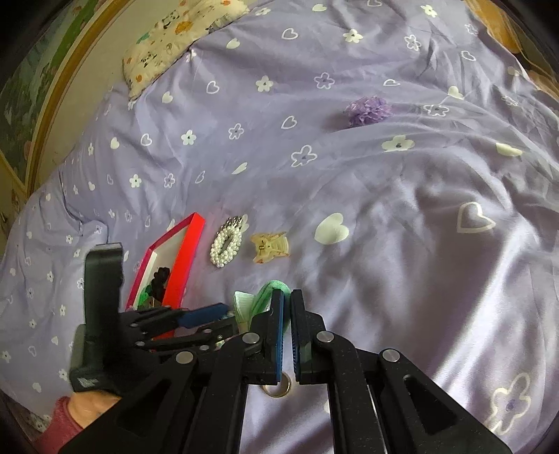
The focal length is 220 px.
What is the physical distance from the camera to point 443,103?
0.770ft

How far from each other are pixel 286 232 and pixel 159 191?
50.1cm

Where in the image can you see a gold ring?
(279,388)

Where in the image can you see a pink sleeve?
[70, 419]

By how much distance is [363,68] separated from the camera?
33.3 centimetres

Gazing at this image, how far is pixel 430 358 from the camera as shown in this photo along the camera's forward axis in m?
0.093

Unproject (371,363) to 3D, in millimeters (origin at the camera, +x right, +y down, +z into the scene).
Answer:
(34, 47, 68)

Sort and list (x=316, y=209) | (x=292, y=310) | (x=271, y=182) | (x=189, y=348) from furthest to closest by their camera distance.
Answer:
(x=271, y=182) → (x=316, y=209) → (x=189, y=348) → (x=292, y=310)

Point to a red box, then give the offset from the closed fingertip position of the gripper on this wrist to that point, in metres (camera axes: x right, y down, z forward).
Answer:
(183, 260), offset (-0.157, -0.003, 0.180)

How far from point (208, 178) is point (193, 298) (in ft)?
0.959

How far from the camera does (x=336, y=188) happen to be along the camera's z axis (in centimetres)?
23.6

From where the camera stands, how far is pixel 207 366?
66mm

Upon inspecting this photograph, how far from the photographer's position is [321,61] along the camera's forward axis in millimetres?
343

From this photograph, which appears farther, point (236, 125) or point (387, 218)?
point (236, 125)

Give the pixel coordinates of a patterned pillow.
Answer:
(168, 38)

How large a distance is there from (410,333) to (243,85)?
573mm

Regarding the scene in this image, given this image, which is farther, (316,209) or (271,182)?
(271,182)

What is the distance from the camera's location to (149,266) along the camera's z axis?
44.0cm

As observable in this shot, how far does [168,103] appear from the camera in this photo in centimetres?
44.8

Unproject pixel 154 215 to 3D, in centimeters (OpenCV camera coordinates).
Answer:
(-37.4, -6.9, 54.2)

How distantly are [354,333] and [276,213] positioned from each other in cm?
17.9

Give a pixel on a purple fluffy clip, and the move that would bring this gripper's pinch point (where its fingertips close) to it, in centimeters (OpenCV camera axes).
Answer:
(367, 110), offset (12.5, -23.2, 13.6)

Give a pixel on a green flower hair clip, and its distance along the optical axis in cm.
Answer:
(260, 302), 12.9 cm
